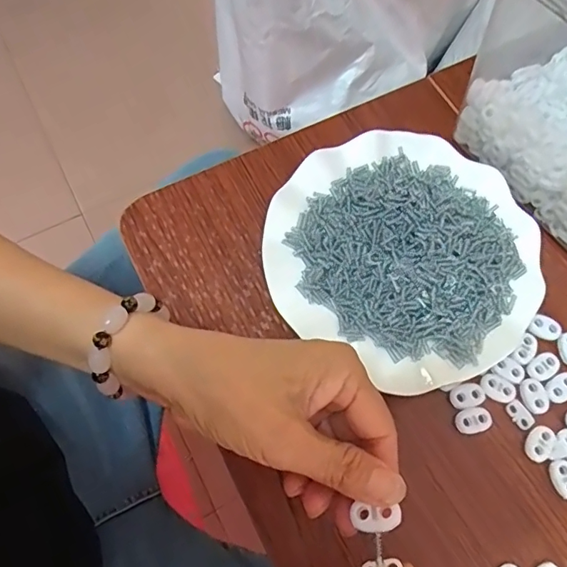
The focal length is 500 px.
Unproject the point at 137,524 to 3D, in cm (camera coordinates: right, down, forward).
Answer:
(-12.4, 20.5, 42.1)

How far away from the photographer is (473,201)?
35.6 centimetres

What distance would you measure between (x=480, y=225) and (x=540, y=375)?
108mm

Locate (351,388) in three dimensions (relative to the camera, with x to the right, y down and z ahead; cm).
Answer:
(3.2, 4.9, 23.3)

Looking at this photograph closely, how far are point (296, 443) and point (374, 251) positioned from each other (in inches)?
6.64

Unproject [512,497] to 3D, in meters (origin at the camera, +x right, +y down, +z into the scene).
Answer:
(0.140, 0.131, 0.304)

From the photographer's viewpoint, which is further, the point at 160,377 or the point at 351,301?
the point at 351,301

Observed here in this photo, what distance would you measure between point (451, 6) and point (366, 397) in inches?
30.45

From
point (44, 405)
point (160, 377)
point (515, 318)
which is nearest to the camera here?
point (160, 377)

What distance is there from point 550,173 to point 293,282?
0.627 feet

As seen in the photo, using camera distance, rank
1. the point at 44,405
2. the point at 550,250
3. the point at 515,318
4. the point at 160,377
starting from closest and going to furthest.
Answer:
1. the point at 160,377
2. the point at 515,318
3. the point at 550,250
4. the point at 44,405

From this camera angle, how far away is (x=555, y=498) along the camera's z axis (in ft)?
0.996

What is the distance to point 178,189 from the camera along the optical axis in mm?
383

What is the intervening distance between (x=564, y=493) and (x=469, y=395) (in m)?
0.077

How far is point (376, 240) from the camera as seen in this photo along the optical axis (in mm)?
346

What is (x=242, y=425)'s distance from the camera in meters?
0.210

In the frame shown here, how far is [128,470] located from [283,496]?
202mm

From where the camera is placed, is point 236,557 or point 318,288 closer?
point 318,288

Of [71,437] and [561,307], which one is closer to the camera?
[561,307]

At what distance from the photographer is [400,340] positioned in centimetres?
32.3

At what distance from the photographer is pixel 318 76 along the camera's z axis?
2.614 ft

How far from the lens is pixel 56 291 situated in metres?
0.255

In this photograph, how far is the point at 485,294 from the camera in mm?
329
